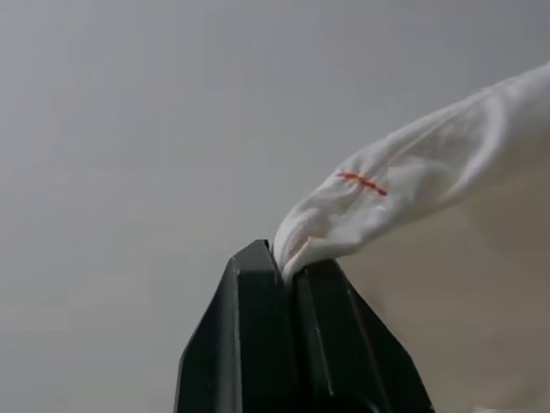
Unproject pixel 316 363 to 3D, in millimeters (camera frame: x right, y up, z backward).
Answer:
(5, -21, -66)

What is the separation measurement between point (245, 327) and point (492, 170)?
58 mm

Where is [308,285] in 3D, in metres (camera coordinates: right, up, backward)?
(0.005, -0.012, -0.076)

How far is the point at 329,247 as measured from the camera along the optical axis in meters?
0.083

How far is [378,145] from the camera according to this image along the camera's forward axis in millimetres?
96

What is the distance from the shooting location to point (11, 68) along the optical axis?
39.4 cm

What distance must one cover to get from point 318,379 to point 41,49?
0.411 metres

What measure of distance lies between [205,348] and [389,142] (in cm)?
5.3

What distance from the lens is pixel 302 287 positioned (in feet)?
0.251

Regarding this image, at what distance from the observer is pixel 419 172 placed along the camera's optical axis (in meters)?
0.093

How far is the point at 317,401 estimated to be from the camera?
0.207ft

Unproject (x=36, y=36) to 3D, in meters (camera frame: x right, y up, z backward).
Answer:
(-0.196, 0.140, -0.391)

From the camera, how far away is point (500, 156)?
0.096 m

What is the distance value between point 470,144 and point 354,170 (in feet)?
0.074

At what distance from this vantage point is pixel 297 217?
8.5 centimetres

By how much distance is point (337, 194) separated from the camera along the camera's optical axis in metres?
0.090
